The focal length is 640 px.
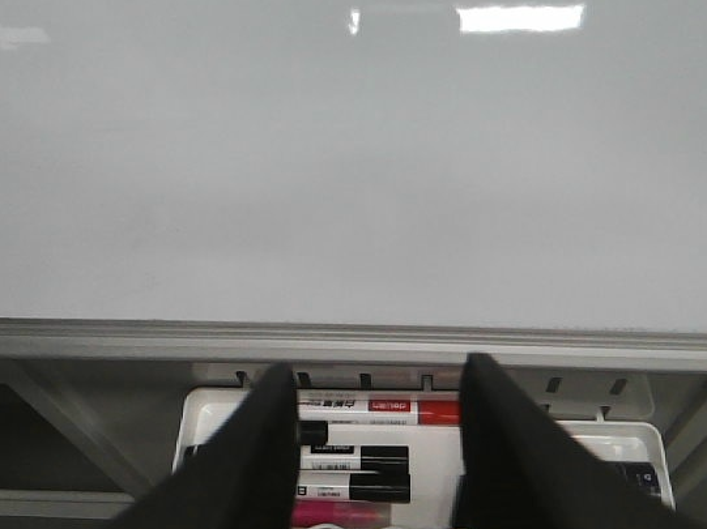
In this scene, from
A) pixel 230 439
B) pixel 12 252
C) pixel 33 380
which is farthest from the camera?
pixel 33 380

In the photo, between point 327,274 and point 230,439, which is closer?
point 230,439

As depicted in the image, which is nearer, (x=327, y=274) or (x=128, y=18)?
(x=128, y=18)

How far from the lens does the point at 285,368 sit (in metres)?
0.11

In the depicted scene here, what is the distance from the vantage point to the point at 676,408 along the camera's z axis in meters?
0.42

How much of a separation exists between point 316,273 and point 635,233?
0.450ft

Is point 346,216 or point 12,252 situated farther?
point 12,252

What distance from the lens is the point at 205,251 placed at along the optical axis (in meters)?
0.29

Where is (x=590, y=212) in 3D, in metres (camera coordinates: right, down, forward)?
(0.098, -0.022, 0.261)

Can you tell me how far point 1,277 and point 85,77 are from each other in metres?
0.11

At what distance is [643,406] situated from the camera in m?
0.42

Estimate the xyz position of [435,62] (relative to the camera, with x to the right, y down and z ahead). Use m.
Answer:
(0.032, -0.078, 0.241)

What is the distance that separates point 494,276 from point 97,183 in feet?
0.58

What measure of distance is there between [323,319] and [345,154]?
79 millimetres

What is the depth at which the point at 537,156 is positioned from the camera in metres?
0.25

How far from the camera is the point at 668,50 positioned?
0.23m

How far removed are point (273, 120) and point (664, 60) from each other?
0.15m

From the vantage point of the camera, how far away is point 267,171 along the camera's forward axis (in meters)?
0.27

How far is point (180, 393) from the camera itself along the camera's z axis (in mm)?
450

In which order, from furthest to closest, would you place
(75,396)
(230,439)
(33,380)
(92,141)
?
(75,396) > (33,380) > (92,141) > (230,439)

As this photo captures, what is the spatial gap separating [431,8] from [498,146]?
60 millimetres

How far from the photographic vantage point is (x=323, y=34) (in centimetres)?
24.2

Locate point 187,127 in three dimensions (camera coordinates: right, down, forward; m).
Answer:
(-0.068, -0.056, 0.263)
